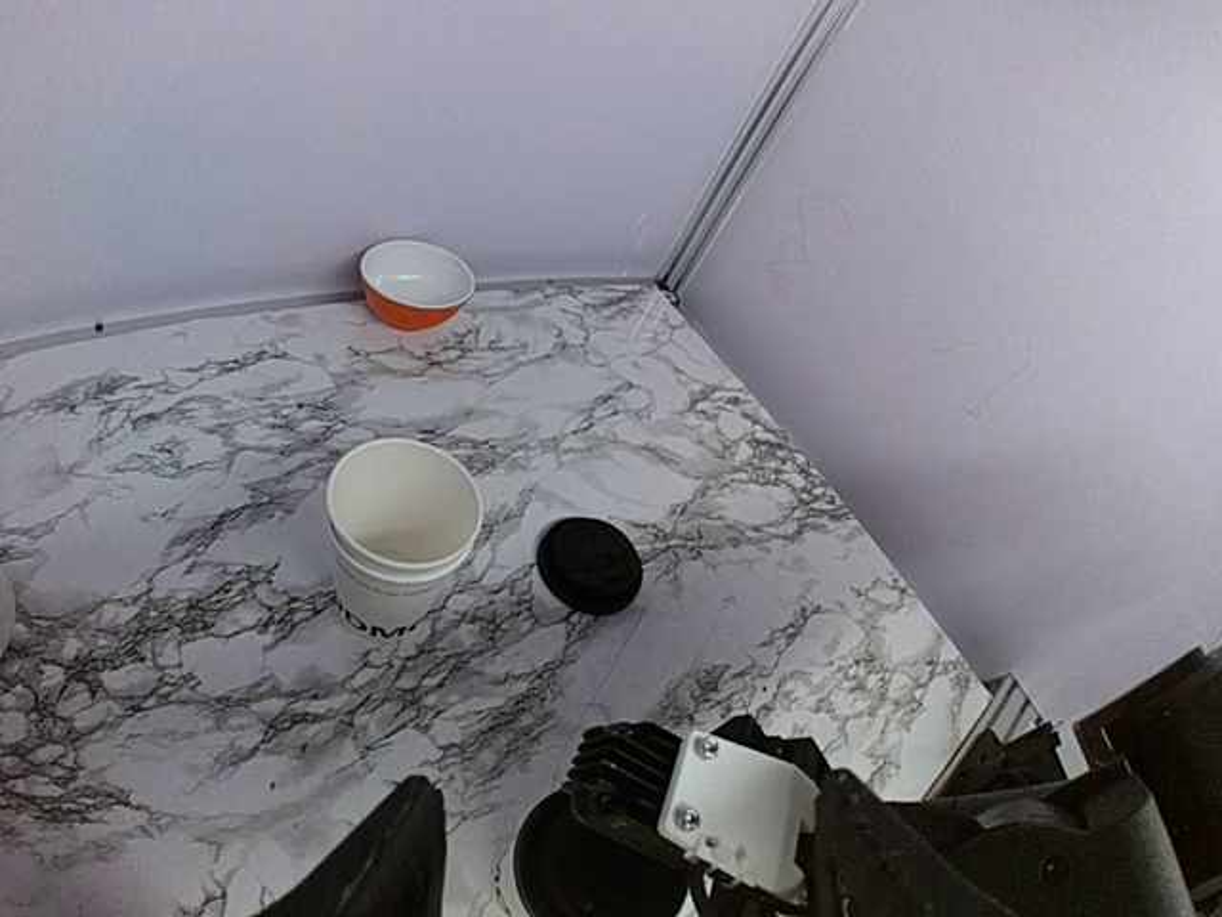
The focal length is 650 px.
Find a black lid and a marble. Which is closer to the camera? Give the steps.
Black lid: pixel (587, 558), depth ≈ 50.6 cm
Marble: pixel (201, 730), depth ≈ 31.4 cm
Comparison: 31.4 < 50.6
Closer: marble
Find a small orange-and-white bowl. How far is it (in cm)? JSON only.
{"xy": [422, 285], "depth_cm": 63.7}
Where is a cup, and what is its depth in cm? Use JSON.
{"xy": [405, 507], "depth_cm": 37.6}
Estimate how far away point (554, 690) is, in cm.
44.1
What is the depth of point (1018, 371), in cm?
61.4
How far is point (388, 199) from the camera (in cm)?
58.1
